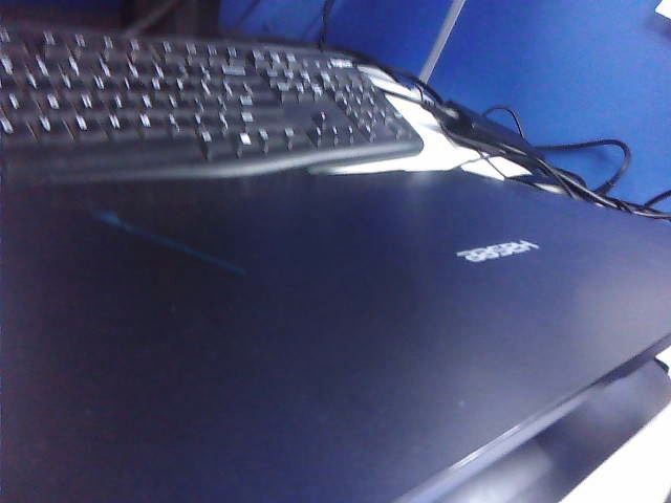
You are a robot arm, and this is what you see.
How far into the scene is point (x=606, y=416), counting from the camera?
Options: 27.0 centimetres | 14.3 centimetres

27.0 centimetres

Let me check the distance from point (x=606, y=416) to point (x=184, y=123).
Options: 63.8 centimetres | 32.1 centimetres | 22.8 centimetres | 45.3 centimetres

32.1 centimetres

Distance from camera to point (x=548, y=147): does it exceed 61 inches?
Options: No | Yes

No

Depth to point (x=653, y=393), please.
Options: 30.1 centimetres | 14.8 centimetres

30.1 centimetres

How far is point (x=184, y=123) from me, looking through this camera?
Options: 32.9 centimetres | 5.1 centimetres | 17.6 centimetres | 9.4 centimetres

32.9 centimetres

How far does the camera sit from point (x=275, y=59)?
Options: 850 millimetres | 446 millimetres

446 millimetres

